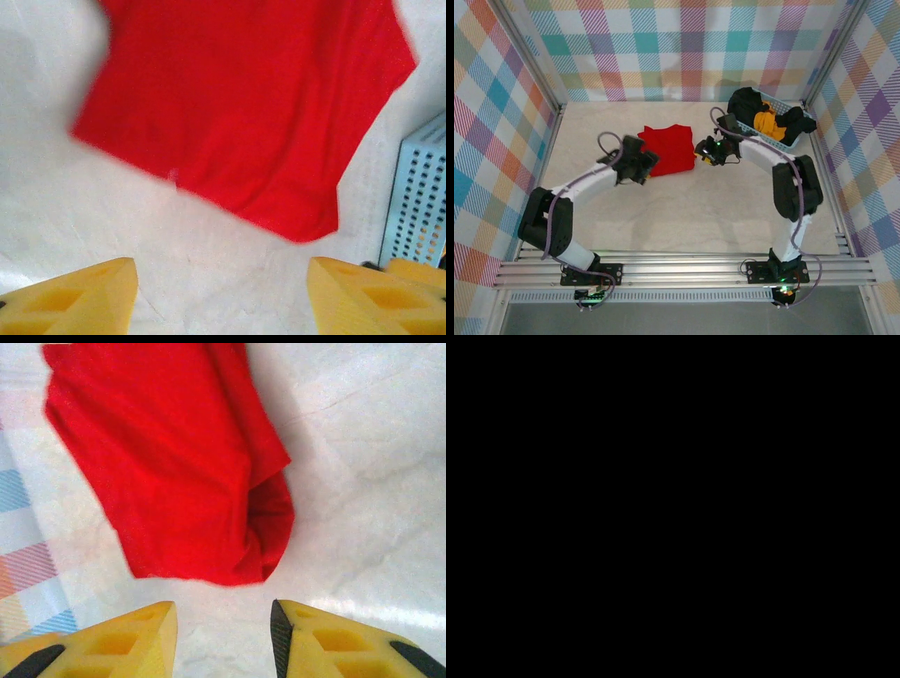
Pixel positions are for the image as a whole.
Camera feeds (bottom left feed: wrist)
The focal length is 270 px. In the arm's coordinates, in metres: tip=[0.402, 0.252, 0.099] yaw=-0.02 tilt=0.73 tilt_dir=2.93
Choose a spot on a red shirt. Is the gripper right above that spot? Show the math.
Red shirt: at (175, 475)
Going straight down, the gripper lands at: (324, 535)
Gap right in the image ≈ -0.092 m
Gap up in the image ≈ 0.027 m
Image right, in the arm's axes = (cos(yaw), sin(yaw)) = (cos(-0.02), sin(-0.02)) = (1.000, -0.020)
Image up, in the arm's axes = (-sin(yaw), cos(yaw)) = (0.020, 1.000)
Move = gap right · image right + gap up · image up = -0.092 · (1.000, -0.020) + 0.027 · (0.020, 1.000) = (-0.091, 0.029) m
New position = tip + move = (0.402, 0.252) + (-0.091, 0.029) = (0.311, 0.281) m
Distance to move = √((-0.091)² + 0.029²) = 0.096 m
Lined up (within 0.02 m)? 0.096 ≥ 0.02, so no
